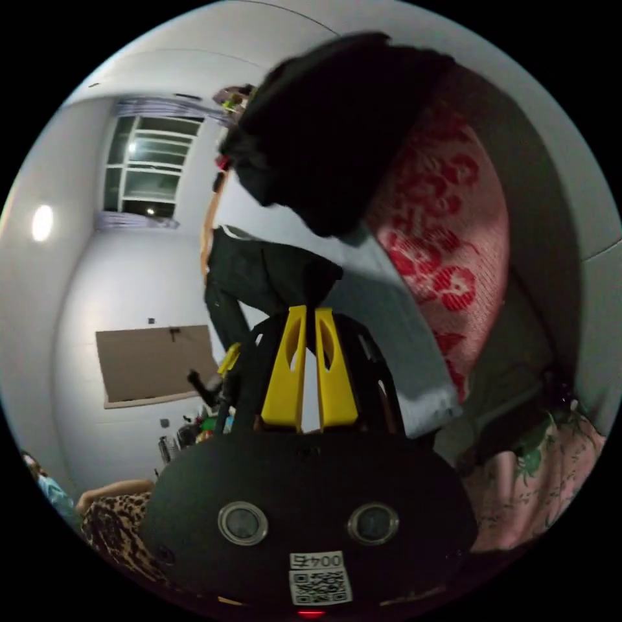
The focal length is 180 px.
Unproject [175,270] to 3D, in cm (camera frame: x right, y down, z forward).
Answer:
(-265.1, -88.3, 284.6)

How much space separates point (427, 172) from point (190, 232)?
480.4cm

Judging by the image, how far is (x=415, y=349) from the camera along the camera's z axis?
214 millimetres

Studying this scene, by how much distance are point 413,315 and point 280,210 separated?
0.407m

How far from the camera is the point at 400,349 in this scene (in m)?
0.229

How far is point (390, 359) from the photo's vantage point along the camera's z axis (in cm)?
24.0

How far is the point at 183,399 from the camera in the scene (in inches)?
80.64

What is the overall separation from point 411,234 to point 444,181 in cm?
9.3

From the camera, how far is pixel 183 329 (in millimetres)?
2089

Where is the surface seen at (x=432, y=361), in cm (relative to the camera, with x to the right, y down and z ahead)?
(15.0, 5.6, 19.7)

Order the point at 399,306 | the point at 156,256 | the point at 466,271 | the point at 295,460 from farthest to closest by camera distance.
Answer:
1. the point at 156,256
2. the point at 399,306
3. the point at 466,271
4. the point at 295,460

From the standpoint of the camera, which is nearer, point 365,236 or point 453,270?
point 453,270

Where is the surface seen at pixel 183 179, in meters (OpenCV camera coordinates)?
(-2.598, -2.735, 2.438)

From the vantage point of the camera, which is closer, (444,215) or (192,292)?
(444,215)

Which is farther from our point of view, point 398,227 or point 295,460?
point 398,227

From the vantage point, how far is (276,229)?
43.6 centimetres

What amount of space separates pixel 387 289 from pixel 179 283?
365.8cm

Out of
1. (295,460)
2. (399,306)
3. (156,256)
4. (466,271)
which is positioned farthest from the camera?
(156,256)

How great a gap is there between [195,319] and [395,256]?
322.1 cm

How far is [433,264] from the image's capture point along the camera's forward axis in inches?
7.51

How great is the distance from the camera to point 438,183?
0.166 meters

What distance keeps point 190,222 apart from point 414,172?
4.643 metres

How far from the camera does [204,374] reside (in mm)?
2264
